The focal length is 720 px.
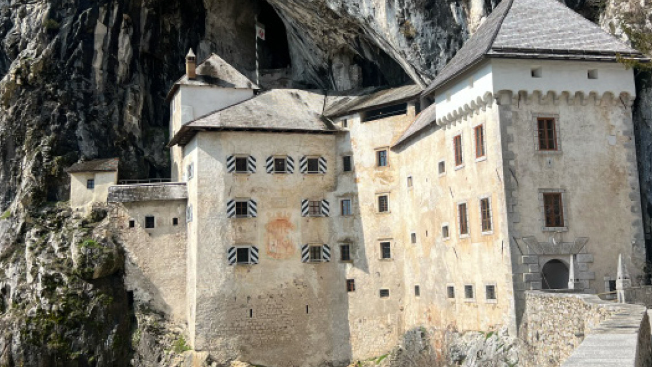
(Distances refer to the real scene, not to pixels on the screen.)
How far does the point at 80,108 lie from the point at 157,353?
48.4ft

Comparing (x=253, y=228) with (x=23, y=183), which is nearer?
(x=253, y=228)

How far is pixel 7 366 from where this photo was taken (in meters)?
32.3

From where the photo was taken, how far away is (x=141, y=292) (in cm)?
3297

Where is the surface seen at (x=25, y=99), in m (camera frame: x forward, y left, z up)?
(38.62, 16.18, 4.52)

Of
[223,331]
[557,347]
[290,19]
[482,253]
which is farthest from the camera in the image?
[290,19]

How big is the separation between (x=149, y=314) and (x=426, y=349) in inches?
505

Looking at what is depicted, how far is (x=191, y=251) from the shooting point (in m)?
32.4

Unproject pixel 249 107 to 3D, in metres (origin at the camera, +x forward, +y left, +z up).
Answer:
(33.74, 3.60, 3.57)

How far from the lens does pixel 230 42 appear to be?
144ft

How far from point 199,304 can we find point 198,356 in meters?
2.18

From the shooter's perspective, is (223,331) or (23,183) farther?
(23,183)

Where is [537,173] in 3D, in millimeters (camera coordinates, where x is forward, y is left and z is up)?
(23276, -6856, 309)

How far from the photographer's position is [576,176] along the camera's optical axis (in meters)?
23.5

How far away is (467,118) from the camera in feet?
82.6

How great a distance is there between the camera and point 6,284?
34.8 m

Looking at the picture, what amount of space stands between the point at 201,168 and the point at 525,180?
583 inches

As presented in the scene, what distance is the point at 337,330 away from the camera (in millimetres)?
32202

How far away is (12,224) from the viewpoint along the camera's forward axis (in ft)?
120

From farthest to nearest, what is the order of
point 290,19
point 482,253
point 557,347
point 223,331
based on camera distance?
point 290,19 → point 223,331 → point 482,253 → point 557,347

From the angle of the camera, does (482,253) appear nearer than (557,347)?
No

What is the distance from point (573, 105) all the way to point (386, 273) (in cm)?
1193

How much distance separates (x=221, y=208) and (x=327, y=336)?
7446 millimetres
